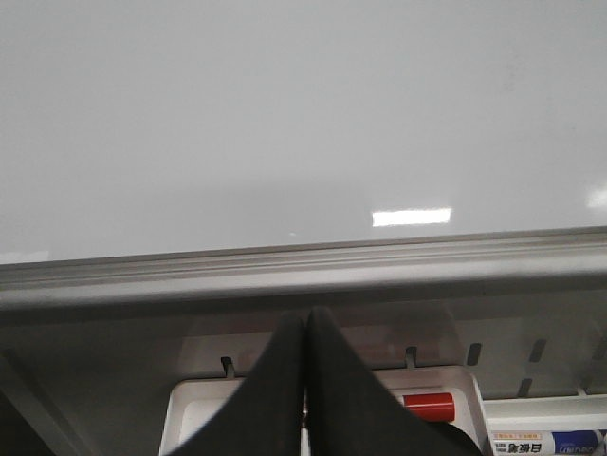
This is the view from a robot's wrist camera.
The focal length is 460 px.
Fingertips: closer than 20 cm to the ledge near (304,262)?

yes

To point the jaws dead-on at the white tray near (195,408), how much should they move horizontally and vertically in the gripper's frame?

7.4 cm to the left; 16.0 cm down

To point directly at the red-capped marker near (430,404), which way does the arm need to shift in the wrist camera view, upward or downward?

down

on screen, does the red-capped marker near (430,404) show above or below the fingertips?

below

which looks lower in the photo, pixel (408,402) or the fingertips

pixel (408,402)

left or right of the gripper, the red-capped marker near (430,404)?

right

